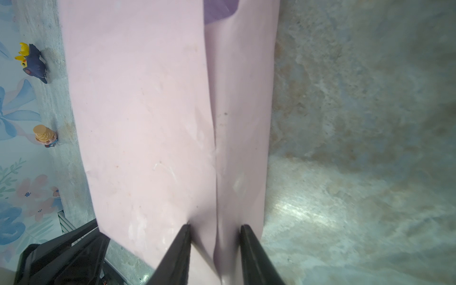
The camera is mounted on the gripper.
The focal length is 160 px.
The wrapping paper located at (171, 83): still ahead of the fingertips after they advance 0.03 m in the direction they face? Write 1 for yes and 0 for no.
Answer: 0
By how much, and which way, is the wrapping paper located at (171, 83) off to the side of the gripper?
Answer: Left: 2.2 cm.
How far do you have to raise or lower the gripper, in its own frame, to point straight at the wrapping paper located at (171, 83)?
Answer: Up: 7.7 cm.
